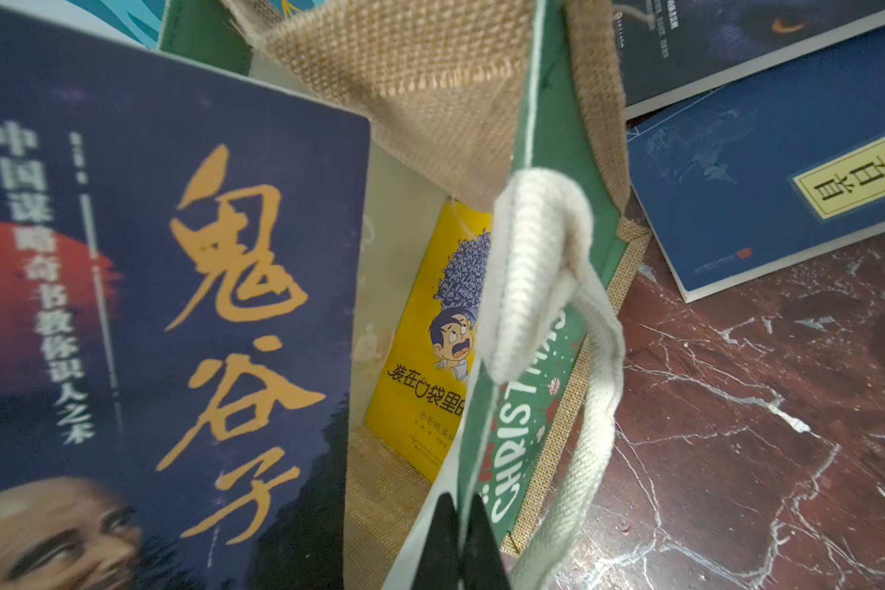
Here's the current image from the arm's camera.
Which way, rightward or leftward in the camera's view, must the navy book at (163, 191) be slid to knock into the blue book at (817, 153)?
Rightward
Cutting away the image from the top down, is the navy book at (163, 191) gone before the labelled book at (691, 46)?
No
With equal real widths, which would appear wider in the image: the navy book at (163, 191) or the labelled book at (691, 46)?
The navy book
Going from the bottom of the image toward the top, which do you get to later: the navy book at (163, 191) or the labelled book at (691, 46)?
The labelled book
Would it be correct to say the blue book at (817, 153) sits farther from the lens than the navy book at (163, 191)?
Yes
